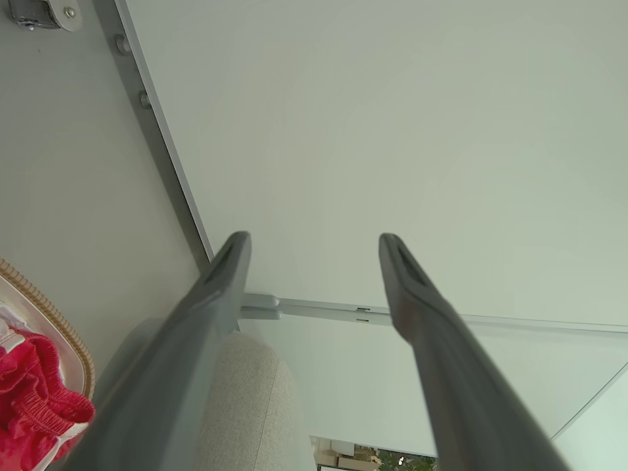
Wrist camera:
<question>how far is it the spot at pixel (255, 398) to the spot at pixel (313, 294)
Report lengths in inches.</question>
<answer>My estimate is 14.4in.</answer>
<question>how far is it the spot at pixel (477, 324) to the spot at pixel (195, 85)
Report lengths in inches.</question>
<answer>My estimate is 35.1in.</answer>
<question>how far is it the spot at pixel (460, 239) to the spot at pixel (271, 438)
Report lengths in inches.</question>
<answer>My estimate is 21.3in.</answer>
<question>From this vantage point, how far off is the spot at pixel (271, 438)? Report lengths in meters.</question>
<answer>0.554m or so.</answer>
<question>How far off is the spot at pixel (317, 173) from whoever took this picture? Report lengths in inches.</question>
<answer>About 25.2in from the camera.</answer>
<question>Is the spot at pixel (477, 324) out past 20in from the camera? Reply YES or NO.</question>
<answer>YES</answer>
